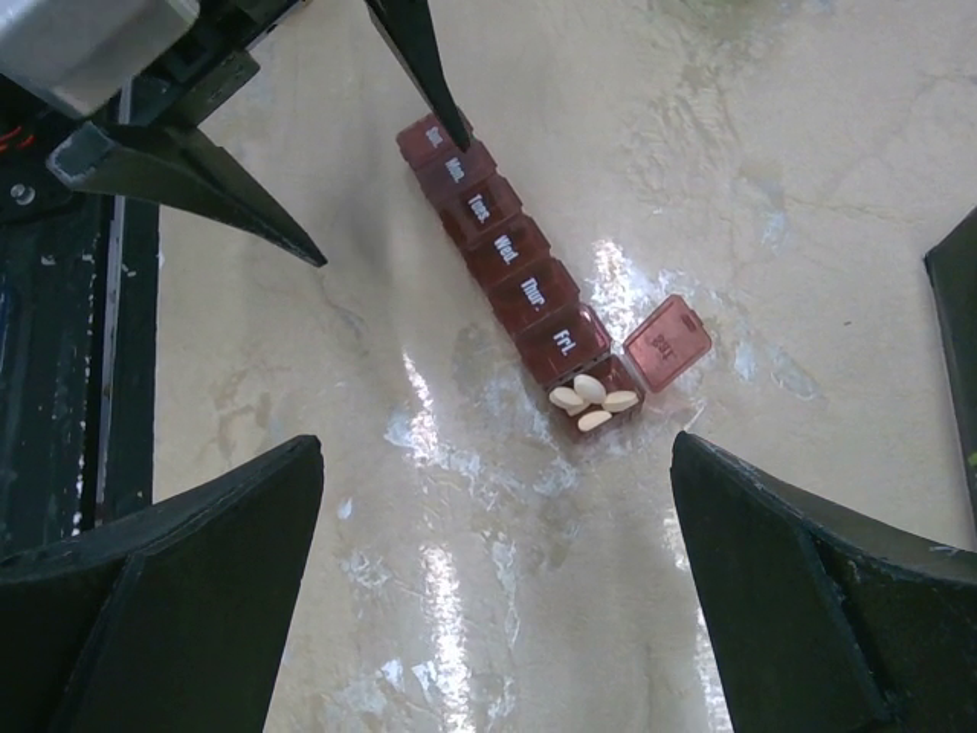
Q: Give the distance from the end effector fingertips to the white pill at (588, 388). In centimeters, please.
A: roughly 12.6cm
